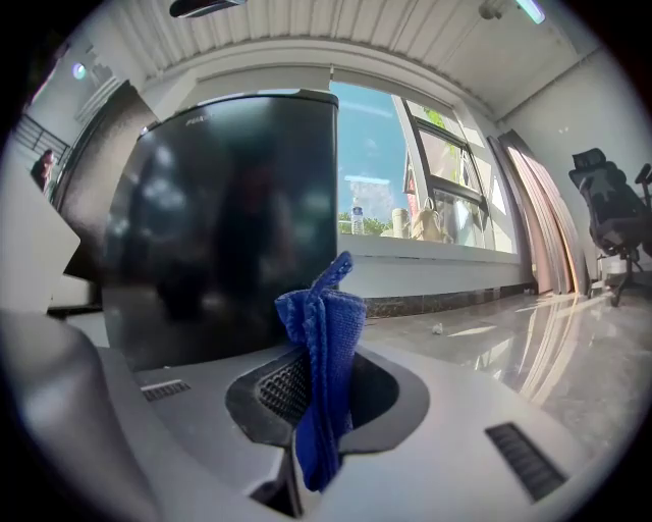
Of the spot at column 319, row 181 and the spot at column 397, row 255, the more distant from the viewpoint is the spot at column 397, row 255.
The range from the camera to the spot at column 387, row 192 is 129 centimetres.
Looking through the camera, the spot at column 442, row 338 is about 41 centimetres away.
The spot at column 355, row 165 lies at roughly 126 centimetres from the camera.
Measured from the camera, the spot at column 428, row 223 is 85 centimetres away.
The distance between the camera and the spot at column 390, row 131 comes out to 135 centimetres.
